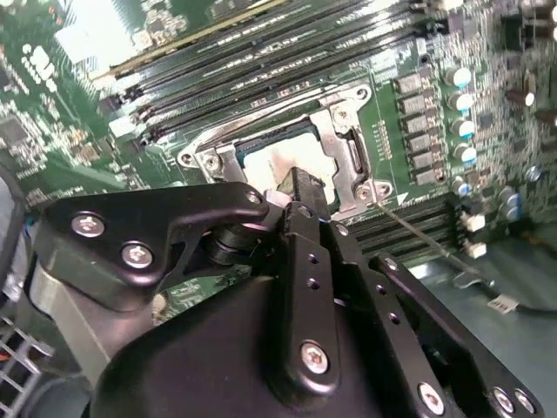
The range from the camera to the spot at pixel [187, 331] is 2.5 in.
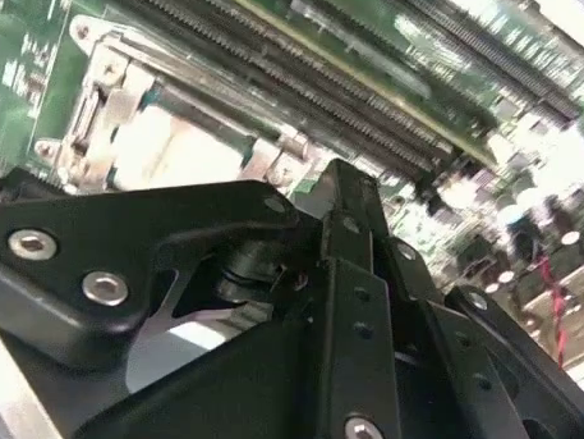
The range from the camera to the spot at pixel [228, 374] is 2.8 in.
